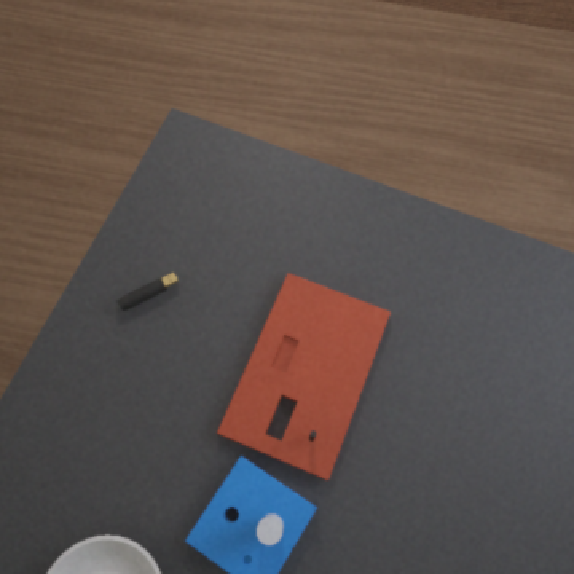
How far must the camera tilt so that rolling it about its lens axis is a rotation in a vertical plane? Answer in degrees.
69
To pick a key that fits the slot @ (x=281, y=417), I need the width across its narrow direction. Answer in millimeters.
14
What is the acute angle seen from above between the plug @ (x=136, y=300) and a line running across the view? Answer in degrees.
29
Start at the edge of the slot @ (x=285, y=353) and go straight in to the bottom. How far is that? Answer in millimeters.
4
